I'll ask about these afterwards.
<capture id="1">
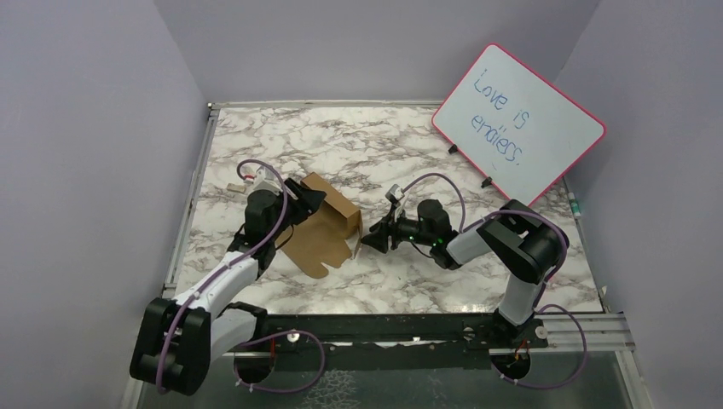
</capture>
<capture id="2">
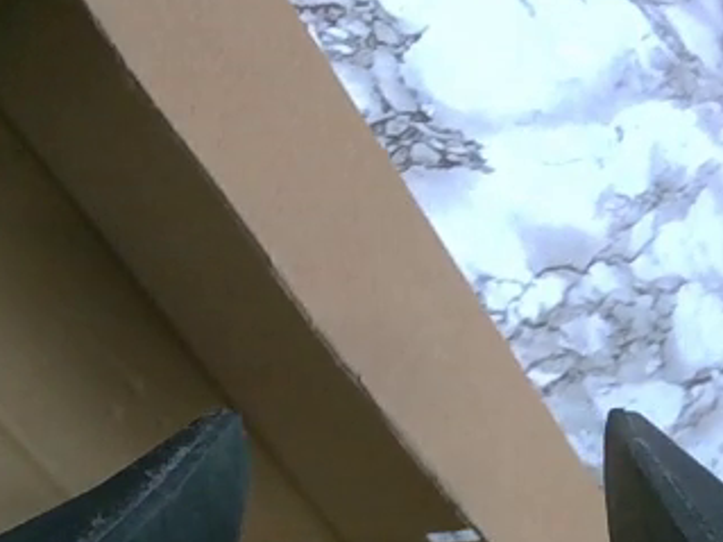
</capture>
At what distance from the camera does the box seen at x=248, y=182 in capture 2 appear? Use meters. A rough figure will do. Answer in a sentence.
The camera is separated from the box seen at x=248, y=182 in capture 2 by 0.17 m.
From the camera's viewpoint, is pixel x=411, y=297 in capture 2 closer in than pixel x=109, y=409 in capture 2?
Yes.
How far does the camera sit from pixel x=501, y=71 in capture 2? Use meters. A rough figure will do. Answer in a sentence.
Judging by eye, pixel x=501, y=71 in capture 2 is 0.39 m from the camera.
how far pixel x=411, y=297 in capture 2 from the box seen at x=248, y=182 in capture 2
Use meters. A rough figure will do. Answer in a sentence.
From pixel x=411, y=297 in capture 2 to the box seen at x=248, y=182 in capture 2 it is 0.04 m.
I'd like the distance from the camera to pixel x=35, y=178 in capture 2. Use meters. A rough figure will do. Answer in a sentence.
The distance from the camera to pixel x=35, y=178 in capture 2 is 0.25 m.
